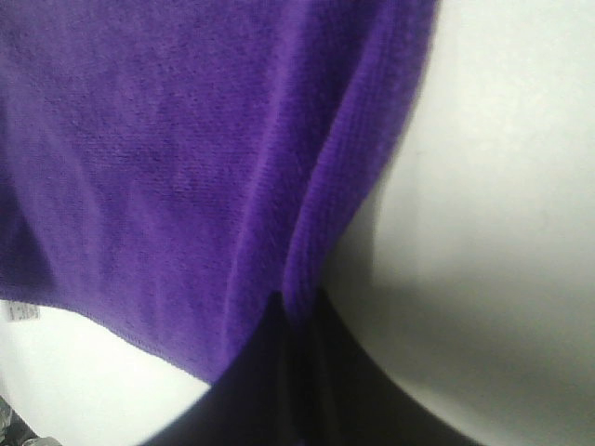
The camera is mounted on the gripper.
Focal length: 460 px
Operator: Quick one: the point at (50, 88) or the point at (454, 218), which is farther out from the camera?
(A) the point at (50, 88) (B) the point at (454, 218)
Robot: A
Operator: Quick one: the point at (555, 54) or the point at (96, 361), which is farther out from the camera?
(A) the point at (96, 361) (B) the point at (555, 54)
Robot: A
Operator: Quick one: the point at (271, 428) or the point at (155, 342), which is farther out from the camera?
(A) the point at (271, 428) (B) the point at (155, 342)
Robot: B
